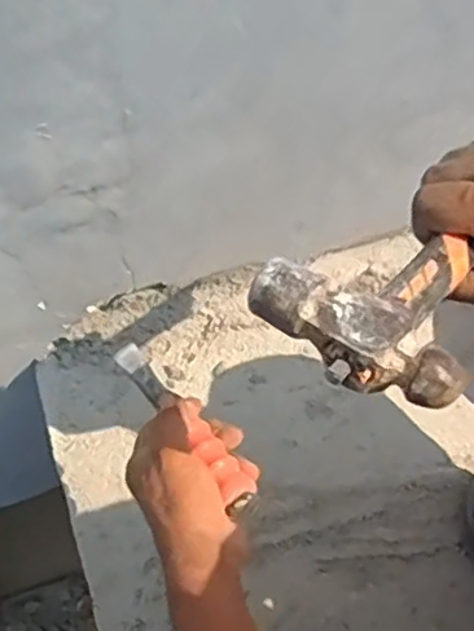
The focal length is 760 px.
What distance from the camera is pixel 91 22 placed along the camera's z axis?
0.460 m

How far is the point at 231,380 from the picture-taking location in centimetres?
85.8

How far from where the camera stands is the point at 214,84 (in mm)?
551

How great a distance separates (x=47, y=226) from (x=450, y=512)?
1.678 ft

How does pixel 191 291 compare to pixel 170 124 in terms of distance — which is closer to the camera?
pixel 170 124

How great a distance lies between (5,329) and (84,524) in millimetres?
223

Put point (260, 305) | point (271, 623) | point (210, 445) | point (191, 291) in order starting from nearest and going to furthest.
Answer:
point (260, 305), point (210, 445), point (271, 623), point (191, 291)

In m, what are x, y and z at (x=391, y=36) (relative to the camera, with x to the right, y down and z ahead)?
(0.109, -0.197, 0.566)

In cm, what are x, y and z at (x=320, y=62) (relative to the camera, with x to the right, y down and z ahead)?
(5.9, -18.0, 56.3)

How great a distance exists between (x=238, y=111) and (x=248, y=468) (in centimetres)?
26.7

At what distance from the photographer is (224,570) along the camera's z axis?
0.481 meters

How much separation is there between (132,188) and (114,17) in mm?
184

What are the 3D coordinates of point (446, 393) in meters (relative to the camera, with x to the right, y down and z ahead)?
(0.095, 0.036, 0.351)

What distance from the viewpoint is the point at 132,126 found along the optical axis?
554mm

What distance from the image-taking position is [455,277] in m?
0.409

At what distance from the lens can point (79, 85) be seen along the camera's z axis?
1.650ft

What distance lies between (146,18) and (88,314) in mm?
409

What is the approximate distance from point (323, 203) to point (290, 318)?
0.413 m

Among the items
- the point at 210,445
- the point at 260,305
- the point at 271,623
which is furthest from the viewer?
the point at 271,623

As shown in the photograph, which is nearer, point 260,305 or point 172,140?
point 260,305

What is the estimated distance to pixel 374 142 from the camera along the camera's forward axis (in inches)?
27.69

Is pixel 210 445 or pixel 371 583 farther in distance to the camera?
pixel 371 583

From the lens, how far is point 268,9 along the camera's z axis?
0.503 m
